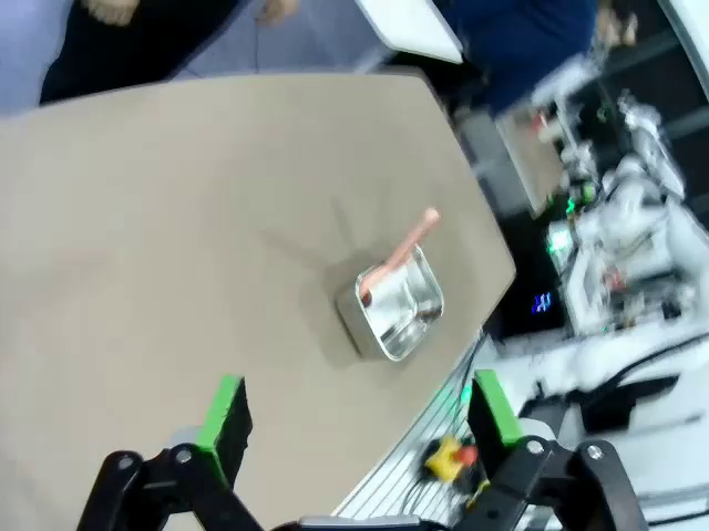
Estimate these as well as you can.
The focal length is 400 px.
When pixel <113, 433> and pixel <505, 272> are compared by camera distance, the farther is pixel <505, 272>.
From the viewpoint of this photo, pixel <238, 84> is 53.9 centimetres away.
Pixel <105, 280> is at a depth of 34.8 centimetres.
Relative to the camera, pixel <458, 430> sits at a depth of 92.4 centimetres.
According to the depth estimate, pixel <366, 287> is 53.2 centimetres from the camera.
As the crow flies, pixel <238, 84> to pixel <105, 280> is 35.3 centimetres.
